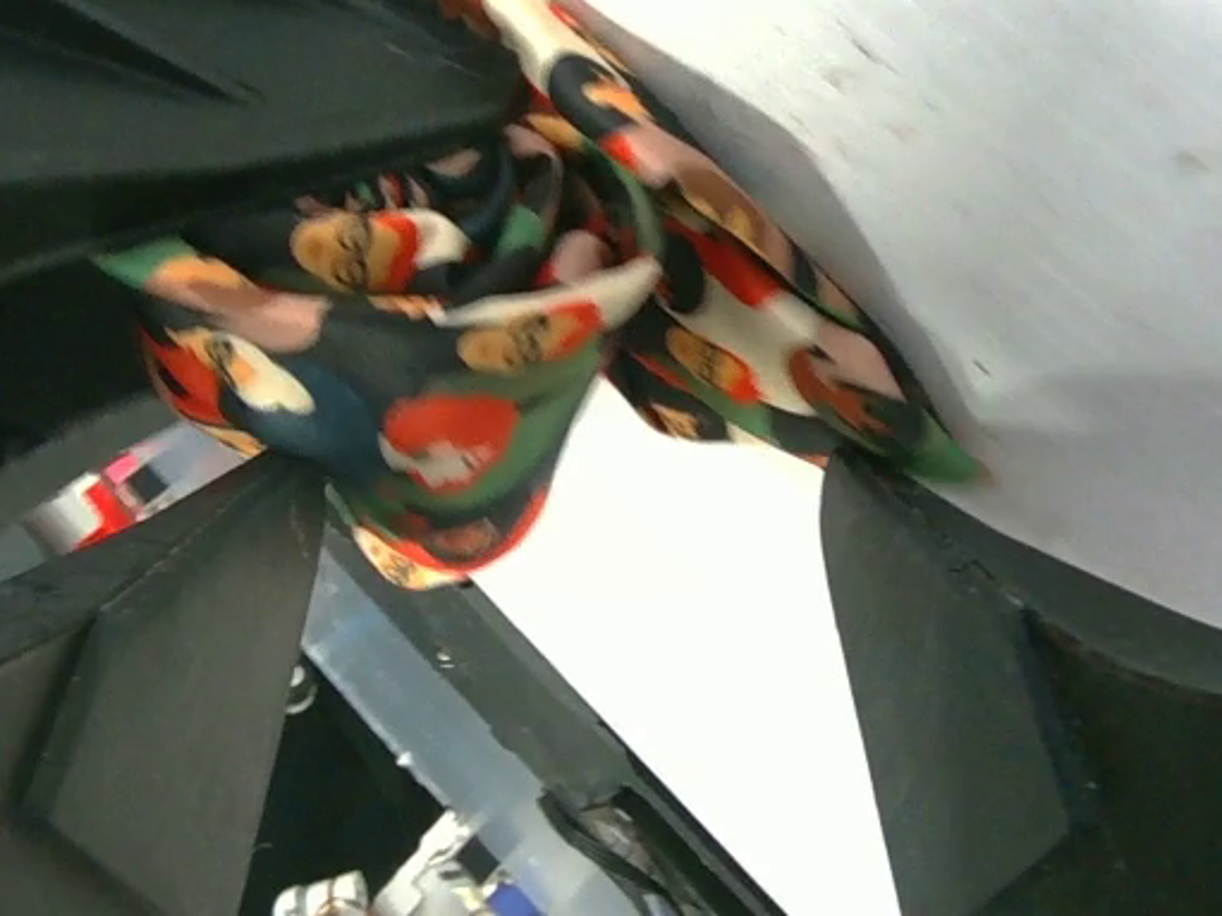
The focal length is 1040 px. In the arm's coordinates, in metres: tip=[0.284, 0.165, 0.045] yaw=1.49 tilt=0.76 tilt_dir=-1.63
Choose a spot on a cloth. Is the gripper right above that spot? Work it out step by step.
Cloth: pixel (390, 319)
Going straight down, the gripper lands at: (568, 467)
Error right in the image: about -0.009 m
Error up in the image: about 0.041 m
Image right, in the arm's axes = (cos(yaw), sin(yaw)) = (cos(1.49), sin(1.49)) = (0.081, 0.997)
Image up, in the arm's axes = (-sin(yaw), cos(yaw)) = (-0.997, 0.081)
Move = error right * image right + error up * image up = -0.009 * (0.081, 0.997) + 0.041 * (-0.997, 0.081) = (-0.042, -0.006) m
Target = tip + move = (0.284, 0.165) + (-0.042, -0.006) = (0.242, 0.159) m
Distance to move = sqrt((-0.042)^2 + (-0.006)^2) = 0.042 m
Lined up (within 0.02 m)? 0.042 >= 0.02, so no
